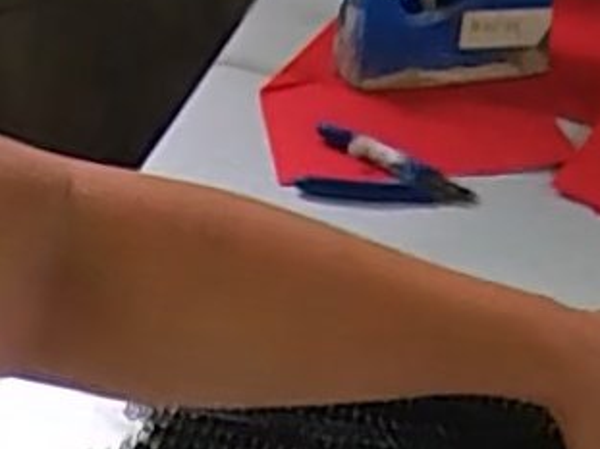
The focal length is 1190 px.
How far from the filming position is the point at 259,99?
34.55 inches

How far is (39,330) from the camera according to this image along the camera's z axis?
1.288ft

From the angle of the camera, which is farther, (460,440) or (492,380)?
(460,440)

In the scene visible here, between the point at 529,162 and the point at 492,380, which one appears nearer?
the point at 492,380

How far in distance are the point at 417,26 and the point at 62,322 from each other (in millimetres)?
545

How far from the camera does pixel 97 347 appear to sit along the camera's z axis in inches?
15.69

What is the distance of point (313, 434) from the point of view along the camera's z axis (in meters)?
0.55

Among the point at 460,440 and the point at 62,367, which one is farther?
the point at 460,440

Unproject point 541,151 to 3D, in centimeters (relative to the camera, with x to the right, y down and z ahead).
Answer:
(17.0, -5.2, 82.9)

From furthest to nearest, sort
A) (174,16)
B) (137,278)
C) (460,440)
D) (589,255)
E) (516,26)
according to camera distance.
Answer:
1. (174,16)
2. (516,26)
3. (589,255)
4. (460,440)
5. (137,278)

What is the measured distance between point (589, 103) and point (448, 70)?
118 millimetres

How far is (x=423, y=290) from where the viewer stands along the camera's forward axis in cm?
42.5

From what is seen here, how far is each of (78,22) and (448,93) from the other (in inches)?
22.03

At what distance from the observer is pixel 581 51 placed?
924 mm

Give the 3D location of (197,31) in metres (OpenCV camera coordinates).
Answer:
(-0.110, -0.207, 1.282)

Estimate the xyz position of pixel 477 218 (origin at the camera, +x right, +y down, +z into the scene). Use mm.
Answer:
(116, -4, 774)

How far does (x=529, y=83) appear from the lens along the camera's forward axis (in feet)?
3.00

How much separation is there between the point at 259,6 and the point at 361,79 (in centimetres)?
23.2

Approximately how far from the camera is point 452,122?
86.8cm

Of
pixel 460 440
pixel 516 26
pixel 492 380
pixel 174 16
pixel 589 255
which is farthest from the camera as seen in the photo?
pixel 174 16

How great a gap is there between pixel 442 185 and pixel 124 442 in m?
0.32

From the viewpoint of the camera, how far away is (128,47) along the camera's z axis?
131.6 centimetres

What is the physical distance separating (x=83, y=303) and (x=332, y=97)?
1.689 feet
